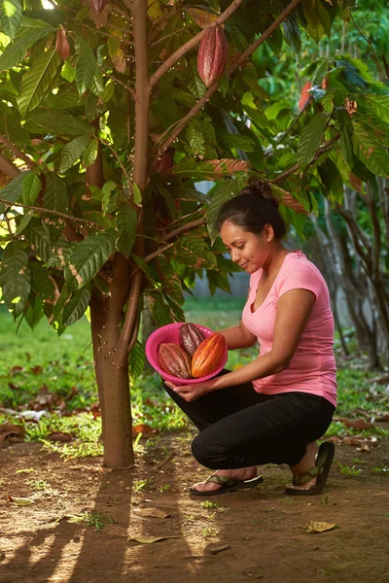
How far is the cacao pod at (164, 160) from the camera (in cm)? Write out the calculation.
Edges: (172, 147), (159, 173)
Physical size ≈ 10.9 cm
Apparent size = sqrt((172 - 159)^2 + (173 - 147)^2) = 29 px
Focal length ≈ 790 px
Distance from the camera = focal length * physical size / apparent size = 790 * 10.9 / 29 = 296.9 cm
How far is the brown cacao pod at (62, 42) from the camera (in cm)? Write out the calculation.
Edges: (60, 28), (65, 60)
Physical size ≈ 9.9 cm
Apparent size = sqrt((65 - 60)^2 + (60 - 28)^2) = 32 px
Distance from the camera = focal length * physical size / apparent size = 790 * 9.9 / 32 = 244.4 cm
